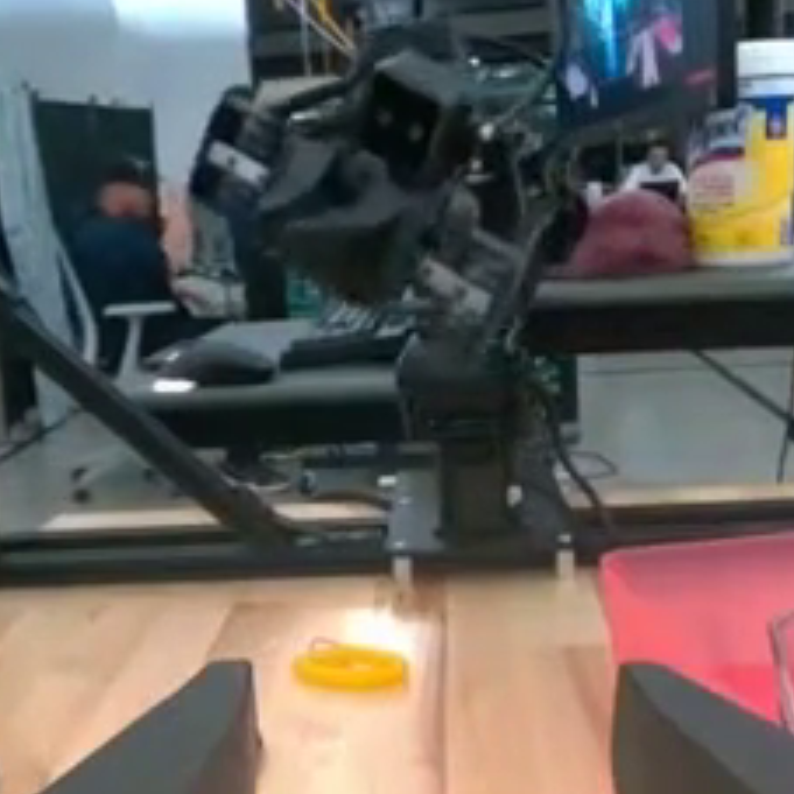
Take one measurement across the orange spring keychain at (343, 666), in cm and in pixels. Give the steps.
Physical size ≈ 6.4 cm
Edges: (295, 661), (406, 674)
Size in pixels = √((406 − 295)² + (674 − 661)²) = 112 px
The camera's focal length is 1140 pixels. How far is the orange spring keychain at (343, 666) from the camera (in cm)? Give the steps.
Depth = focal length × physical size / size in pixels = 1140 × 6.4 / 112 = 65.1 cm
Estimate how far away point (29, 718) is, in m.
0.59
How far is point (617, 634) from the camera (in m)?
0.56
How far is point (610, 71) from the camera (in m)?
1.24
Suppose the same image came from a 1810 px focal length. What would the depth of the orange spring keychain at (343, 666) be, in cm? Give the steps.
Depth = focal length × physical size / size in pixels = 1810 × 6.4 / 112 = 103.4 cm
